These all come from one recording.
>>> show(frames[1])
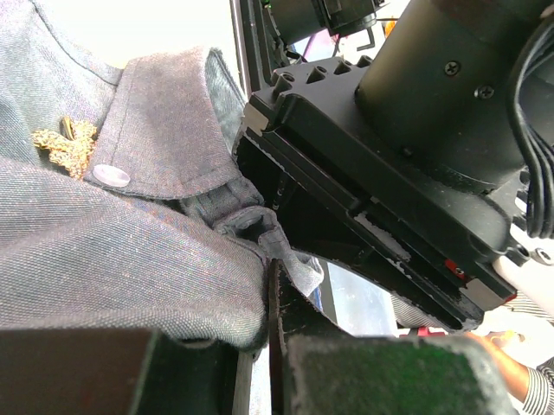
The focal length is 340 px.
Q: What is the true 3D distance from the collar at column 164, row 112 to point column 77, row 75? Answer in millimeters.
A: 46 mm
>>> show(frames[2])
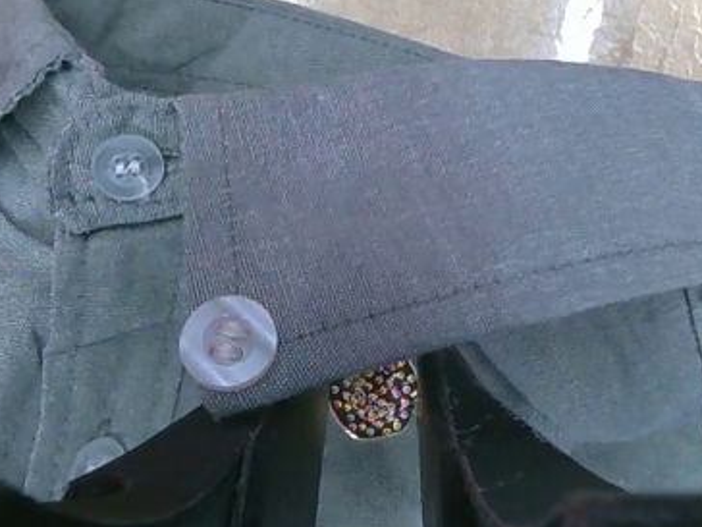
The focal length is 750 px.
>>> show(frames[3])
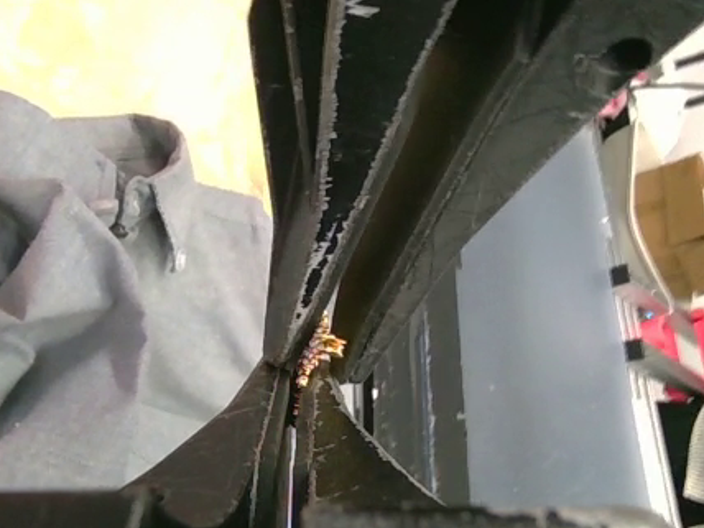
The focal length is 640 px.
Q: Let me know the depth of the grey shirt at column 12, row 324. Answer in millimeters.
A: 203 mm
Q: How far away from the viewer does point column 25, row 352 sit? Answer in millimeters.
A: 225 mm
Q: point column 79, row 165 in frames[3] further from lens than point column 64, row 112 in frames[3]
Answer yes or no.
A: No
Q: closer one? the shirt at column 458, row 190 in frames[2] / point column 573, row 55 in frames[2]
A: The shirt at column 458, row 190 in frames[2]
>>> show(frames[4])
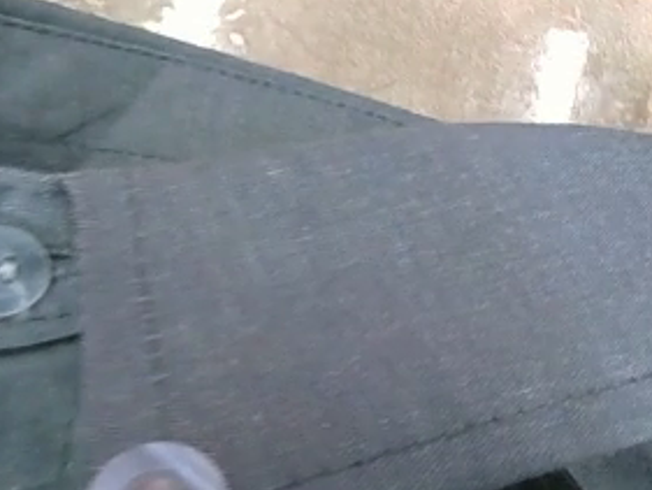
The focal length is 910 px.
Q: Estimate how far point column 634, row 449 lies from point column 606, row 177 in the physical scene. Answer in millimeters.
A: 40 mm
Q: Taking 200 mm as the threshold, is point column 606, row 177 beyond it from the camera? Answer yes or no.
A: No
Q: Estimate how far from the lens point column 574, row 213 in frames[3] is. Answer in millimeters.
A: 910 mm
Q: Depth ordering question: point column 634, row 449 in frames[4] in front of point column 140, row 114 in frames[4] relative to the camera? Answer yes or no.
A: Yes
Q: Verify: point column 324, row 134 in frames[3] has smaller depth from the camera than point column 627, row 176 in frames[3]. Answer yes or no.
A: Yes
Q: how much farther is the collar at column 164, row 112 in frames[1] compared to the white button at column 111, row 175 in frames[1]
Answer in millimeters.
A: 23 mm
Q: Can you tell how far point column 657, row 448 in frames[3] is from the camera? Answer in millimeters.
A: 859 mm
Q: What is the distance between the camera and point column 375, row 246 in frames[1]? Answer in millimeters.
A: 108 mm
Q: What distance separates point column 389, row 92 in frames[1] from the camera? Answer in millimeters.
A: 91 mm
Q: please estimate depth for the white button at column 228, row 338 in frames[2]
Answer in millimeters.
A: 96 mm
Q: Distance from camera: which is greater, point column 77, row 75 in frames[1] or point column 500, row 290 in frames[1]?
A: Point column 77, row 75 in frames[1]
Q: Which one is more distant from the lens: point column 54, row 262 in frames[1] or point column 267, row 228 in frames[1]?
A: Point column 267, row 228 in frames[1]
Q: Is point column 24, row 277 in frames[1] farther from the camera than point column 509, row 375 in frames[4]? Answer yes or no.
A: No
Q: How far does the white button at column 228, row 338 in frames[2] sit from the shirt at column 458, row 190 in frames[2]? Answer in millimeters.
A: 41 mm
